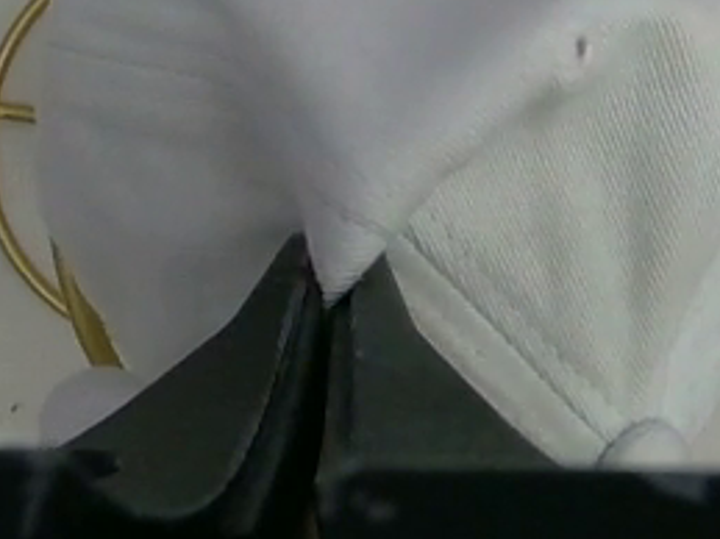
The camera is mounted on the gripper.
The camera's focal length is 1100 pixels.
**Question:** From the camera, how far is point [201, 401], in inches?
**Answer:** 3.5 in

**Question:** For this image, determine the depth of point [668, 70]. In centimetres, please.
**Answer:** 16.0 cm

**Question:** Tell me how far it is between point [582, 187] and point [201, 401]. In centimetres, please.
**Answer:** 9.0 cm

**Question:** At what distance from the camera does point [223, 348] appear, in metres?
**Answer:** 0.103 m

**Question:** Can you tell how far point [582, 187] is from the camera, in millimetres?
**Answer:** 163 mm

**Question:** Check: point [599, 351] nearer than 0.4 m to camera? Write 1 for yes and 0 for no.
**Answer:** 1

